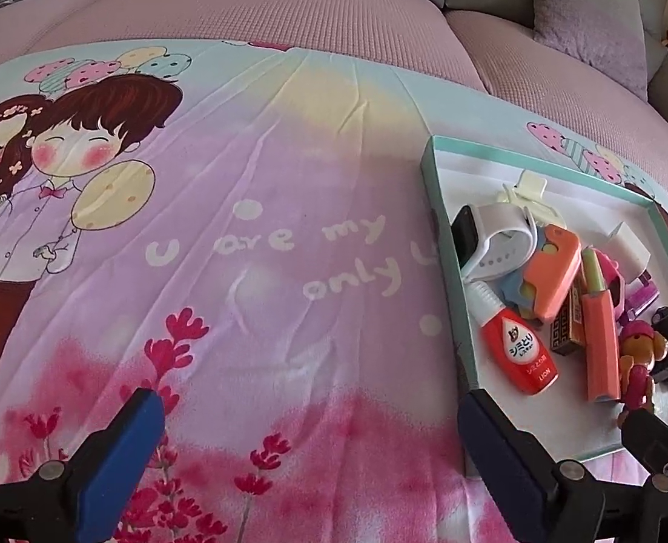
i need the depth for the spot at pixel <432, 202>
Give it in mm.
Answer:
248
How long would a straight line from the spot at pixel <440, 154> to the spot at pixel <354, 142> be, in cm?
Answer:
6.8
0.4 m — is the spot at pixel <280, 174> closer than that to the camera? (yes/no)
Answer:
yes
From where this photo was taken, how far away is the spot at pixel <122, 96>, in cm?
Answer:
27.5
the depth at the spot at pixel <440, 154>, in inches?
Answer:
10.7
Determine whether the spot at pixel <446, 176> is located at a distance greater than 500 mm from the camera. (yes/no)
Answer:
no
